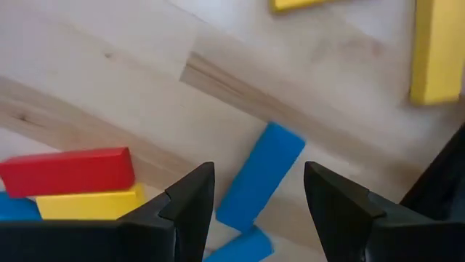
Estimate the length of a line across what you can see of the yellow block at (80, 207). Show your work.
True size ≈ 7.8 cm
Endpoints: (40, 212), (145, 199)
Size in the image = √((145 - 40)² + (212 - 199)²) = 106 px
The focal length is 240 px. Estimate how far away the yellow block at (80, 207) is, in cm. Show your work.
Depth = focal length × true size / size in the image = 240 × 7.8 / 106 = 17.7 cm
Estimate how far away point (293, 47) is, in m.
0.158
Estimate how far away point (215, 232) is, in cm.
20.5
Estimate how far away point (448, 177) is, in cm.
18.0
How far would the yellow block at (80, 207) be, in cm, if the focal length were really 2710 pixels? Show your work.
Depth = focal length × true size / size in the image = 2710 × 7.8 / 106 = 199.4 cm
